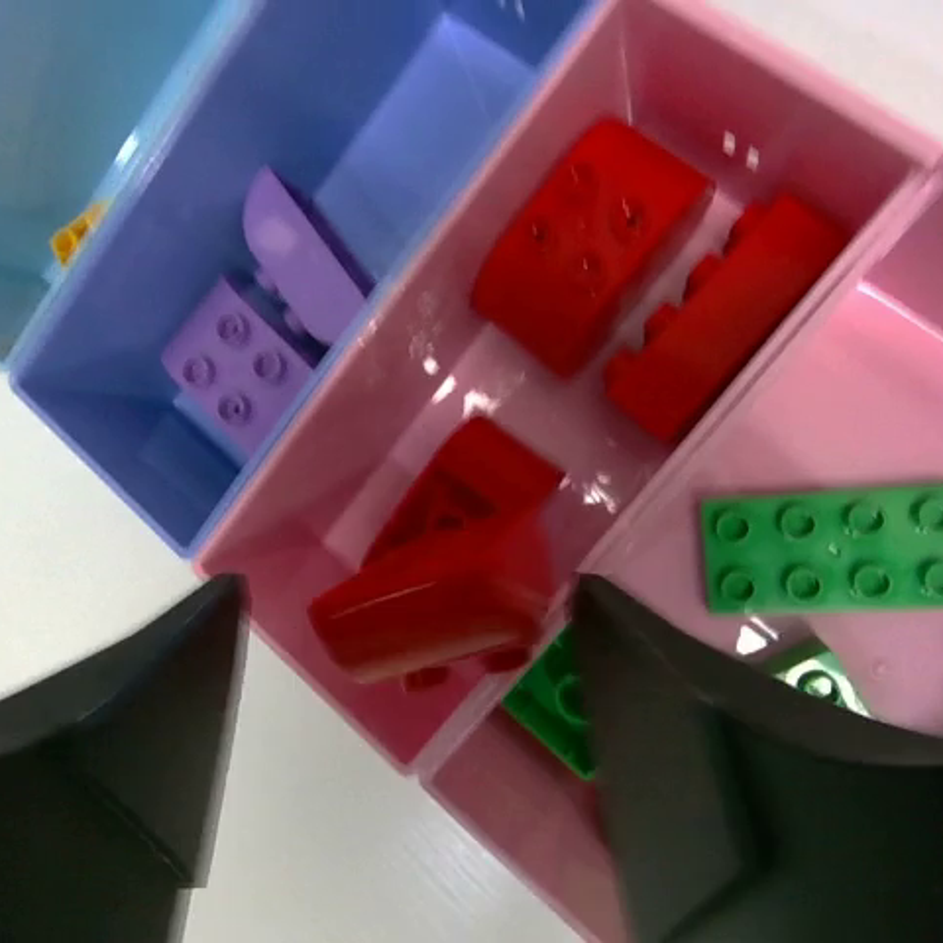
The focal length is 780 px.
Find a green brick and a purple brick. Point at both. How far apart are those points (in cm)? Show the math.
Green brick: pixel (853, 549), depth ≈ 19.7 cm
Purple brick: pixel (230, 362), depth ≈ 22.1 cm
Difference across the image ≈ 17.3 cm
Depth difference = 22.1 - 19.7 = 2.4 cm
Straight-line distance = √(difference across the image² + depth difference²) = √(17.3² + 2.4²) = 17.5 cm
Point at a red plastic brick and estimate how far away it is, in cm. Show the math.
Location: (613, 205)
Opposite edges: (515, 338), (655, 146)
Size in pixels = √((655 - 515)² + (338 - 146)²) = 238 px
Physical size ≈ 5.8 cm
Distance from the camera = focal length · physical size / size in pixels = 780 · 5.8 / 238 = 19.0 cm
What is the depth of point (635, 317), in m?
0.220
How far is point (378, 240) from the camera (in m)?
0.248
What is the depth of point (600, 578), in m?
0.141
